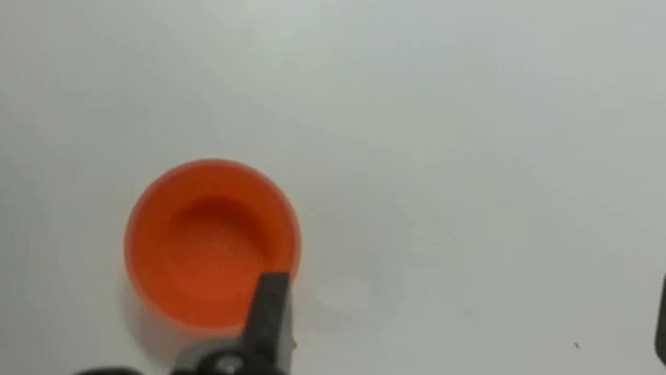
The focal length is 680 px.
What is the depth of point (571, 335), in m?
0.295
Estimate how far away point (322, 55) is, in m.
0.280
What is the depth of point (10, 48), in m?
0.260
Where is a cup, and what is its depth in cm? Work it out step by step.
Pixel: (213, 242)
Opposite edges: (146, 305), (272, 181)
Size in pixels = sqrt((272 - 146)^2 + (305 - 181)^2) = 177 px
Real size: about 6.5 cm
Distance from the camera = focal length * real size / size in pixels = 680 * 6.5 / 177 = 25.0 cm
